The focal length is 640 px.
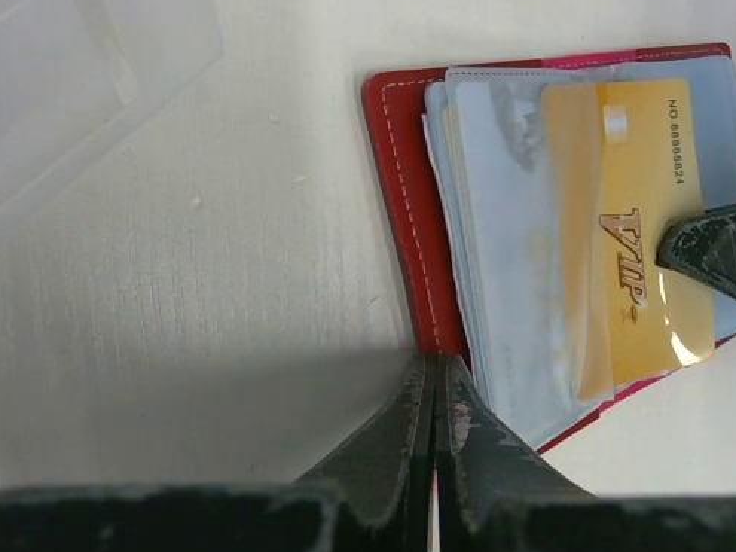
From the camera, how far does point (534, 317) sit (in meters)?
0.156

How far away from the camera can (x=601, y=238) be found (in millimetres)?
169

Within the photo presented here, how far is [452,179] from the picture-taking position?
0.144m

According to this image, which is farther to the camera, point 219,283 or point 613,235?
point 613,235

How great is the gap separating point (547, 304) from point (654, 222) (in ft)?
0.155

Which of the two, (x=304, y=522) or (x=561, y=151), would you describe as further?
(x=561, y=151)

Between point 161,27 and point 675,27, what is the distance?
165 mm

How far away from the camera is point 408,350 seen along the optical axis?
147mm

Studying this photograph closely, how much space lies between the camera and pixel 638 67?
0.179 metres

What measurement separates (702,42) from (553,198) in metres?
0.106

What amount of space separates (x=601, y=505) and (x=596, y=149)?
0.152 m

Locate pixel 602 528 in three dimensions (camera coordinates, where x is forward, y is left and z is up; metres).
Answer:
(0.030, -0.012, -0.013)

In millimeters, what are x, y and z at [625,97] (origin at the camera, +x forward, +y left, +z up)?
(171, -71, 50)

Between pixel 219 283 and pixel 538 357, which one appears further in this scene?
pixel 538 357

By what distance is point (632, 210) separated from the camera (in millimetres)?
174

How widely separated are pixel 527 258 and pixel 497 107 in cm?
3.6

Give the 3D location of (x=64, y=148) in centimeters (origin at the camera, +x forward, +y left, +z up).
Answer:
(11.0, 4.8, 2.1)

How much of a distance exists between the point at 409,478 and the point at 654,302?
0.418 feet

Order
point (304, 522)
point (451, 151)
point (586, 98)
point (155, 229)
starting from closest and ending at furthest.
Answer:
1. point (304, 522)
2. point (155, 229)
3. point (451, 151)
4. point (586, 98)

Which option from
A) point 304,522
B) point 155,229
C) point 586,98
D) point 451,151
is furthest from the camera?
point 586,98

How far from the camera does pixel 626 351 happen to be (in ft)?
0.575

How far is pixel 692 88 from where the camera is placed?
0.187 meters

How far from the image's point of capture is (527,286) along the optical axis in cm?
15.4
